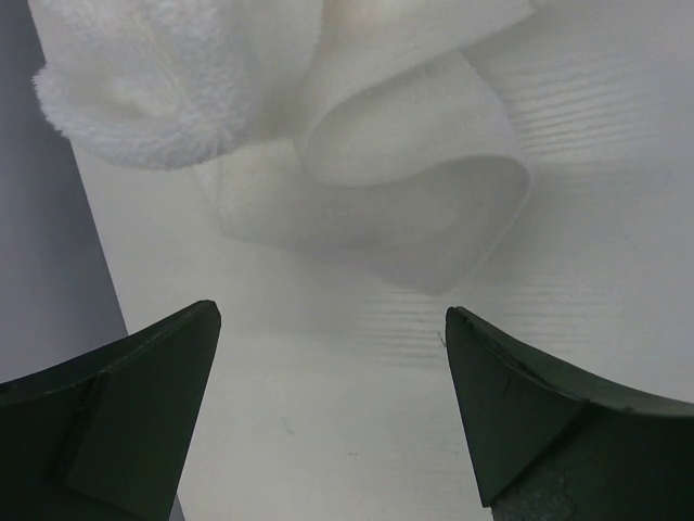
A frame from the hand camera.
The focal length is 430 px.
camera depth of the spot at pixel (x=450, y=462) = 0.22 m
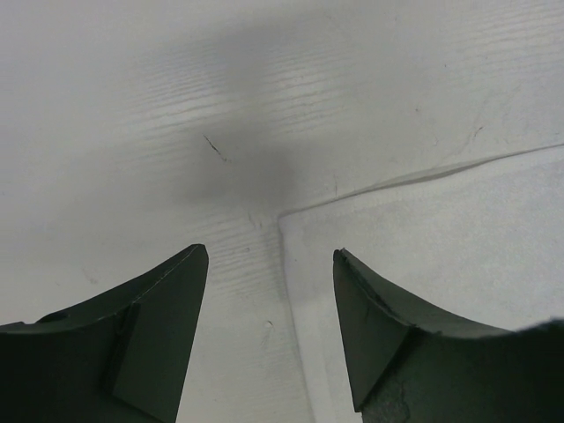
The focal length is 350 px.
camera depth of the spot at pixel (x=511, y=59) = 0.19 m
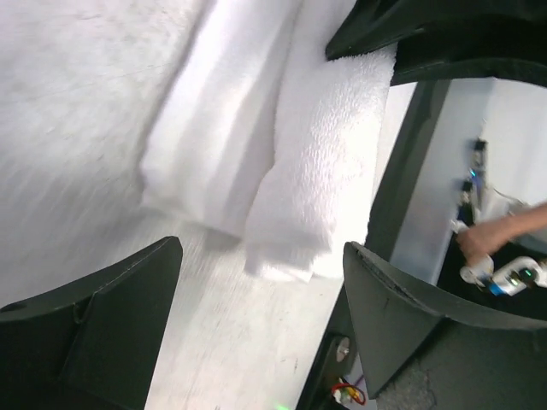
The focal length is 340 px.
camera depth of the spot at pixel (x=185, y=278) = 0.19 m
